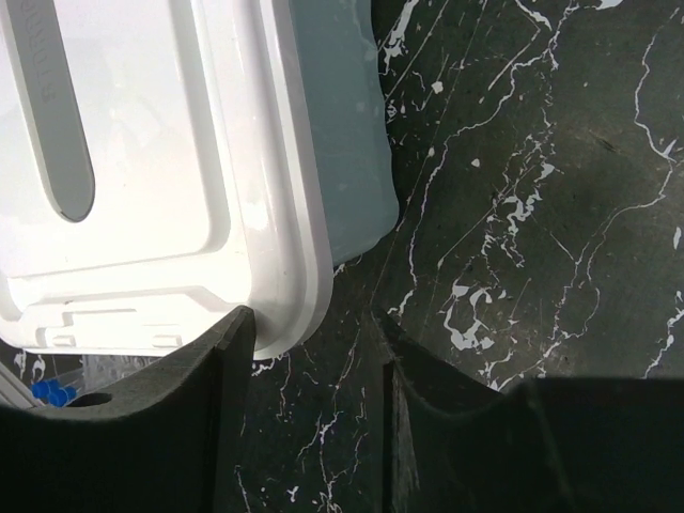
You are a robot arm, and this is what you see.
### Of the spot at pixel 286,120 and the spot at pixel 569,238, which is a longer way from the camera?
The more distant is the spot at pixel 569,238.

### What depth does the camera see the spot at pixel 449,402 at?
The camera is 7.1 cm from the spot at pixel 449,402.

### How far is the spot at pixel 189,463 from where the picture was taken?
About 7.5 cm.

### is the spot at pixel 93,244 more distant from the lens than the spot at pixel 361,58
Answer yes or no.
no

